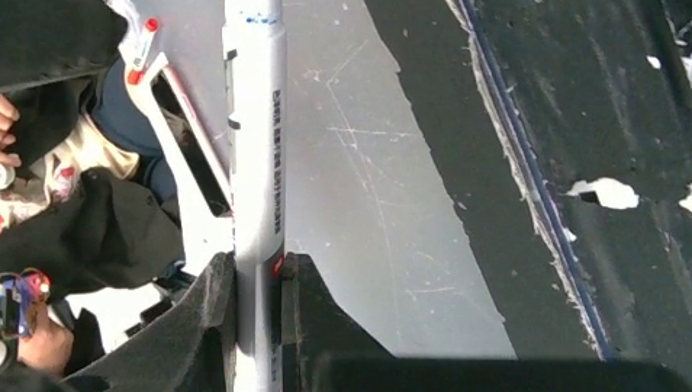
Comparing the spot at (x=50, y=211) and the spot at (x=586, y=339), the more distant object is the spot at (x=50, y=211).
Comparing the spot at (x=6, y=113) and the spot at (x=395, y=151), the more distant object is the spot at (x=6, y=113).
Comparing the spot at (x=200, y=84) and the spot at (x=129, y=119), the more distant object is the spot at (x=129, y=119).
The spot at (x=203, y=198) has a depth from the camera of 24.5 inches.
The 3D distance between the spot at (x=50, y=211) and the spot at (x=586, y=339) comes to 31.1 inches.
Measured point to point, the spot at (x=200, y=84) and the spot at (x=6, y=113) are 11.7 inches apart.
